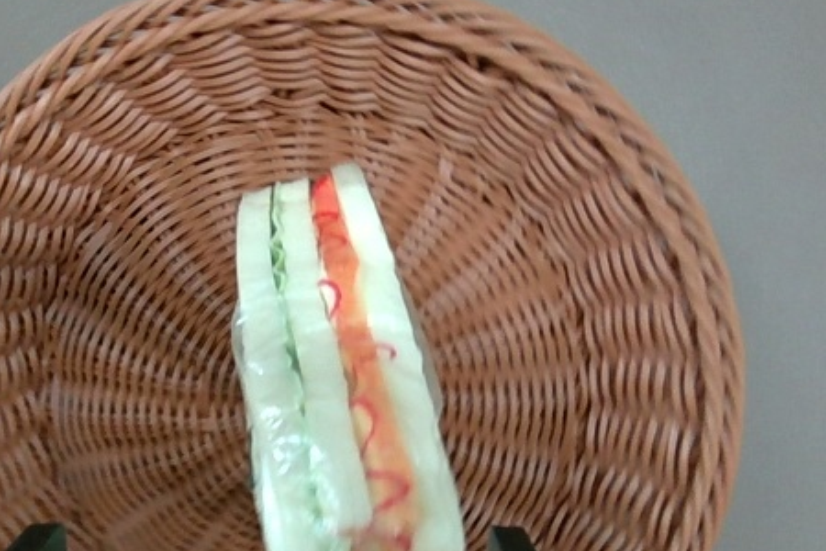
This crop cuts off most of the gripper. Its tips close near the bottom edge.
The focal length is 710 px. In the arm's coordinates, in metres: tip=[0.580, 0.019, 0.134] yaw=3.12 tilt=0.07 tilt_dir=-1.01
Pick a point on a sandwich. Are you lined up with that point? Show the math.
Sandwich: at (340, 410)
Spot straight below the gripper: (287, 516)
Gap right in the image ≈ 0.013 m
Gap up in the image ≈ 0.022 m
Image right, in the arm's axes = (cos(yaw), sin(yaw)) = (cos(3.12), sin(3.12)) = (-1.000, 0.022)
Image up, in the arm's axes = (-sin(yaw), cos(yaw)) = (-0.022, -1.000)
Move = gap right · image right + gap up · image up = 0.013 · (-1.000, 0.022) + 0.022 · (-0.022, -1.000) = (-0.013, -0.022) m
Target = tip + move = (0.580, 0.019) + (-0.013, -0.022) = (0.567, -0.003) m
Distance to move = √((-0.013)² + (-0.022)²) = 0.026 m
Lined up (within 0.02 m)? 0.026 ≥ 0.02, so no
